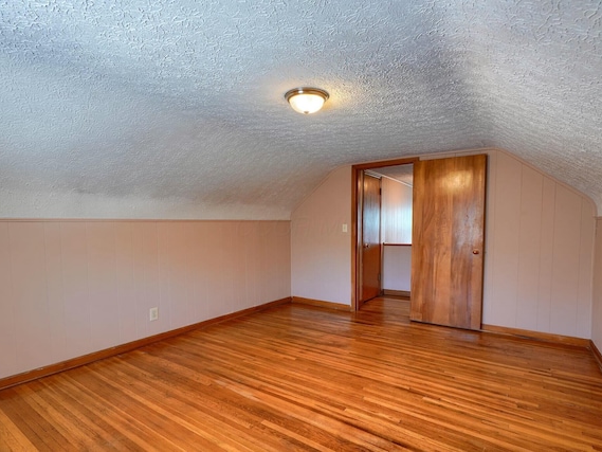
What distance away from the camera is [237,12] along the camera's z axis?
49.4 inches

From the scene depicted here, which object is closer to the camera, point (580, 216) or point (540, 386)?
point (540, 386)

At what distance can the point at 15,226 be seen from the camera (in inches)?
96.1

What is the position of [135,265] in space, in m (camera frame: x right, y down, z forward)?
(-1.62, 0.38, 3.19)

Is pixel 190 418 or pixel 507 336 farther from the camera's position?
pixel 507 336

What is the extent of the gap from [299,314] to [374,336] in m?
1.18

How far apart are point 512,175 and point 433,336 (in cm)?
187

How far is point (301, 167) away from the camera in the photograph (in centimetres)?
397

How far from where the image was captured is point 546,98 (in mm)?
1569

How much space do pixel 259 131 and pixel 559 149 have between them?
7.32ft

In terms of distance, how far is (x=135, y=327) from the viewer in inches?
125

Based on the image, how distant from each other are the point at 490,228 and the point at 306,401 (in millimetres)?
2671

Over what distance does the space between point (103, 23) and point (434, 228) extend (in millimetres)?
3472

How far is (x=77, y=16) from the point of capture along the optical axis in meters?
1.26

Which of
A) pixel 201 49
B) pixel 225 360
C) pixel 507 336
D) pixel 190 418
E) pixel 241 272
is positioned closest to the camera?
pixel 201 49

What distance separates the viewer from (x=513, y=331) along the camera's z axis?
11.1 feet

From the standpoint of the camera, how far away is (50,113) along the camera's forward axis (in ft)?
6.16

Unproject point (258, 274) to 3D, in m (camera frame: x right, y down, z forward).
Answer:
(-0.59, 0.68, 4.52)

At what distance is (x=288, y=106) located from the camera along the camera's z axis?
7.39 feet

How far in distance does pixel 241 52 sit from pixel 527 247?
3.32 m

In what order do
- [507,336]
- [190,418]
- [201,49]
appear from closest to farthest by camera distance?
[201,49] < [190,418] < [507,336]

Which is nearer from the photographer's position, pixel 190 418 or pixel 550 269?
pixel 190 418

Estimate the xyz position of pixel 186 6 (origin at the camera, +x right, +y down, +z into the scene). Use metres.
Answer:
(-0.43, -0.83, 1.22)
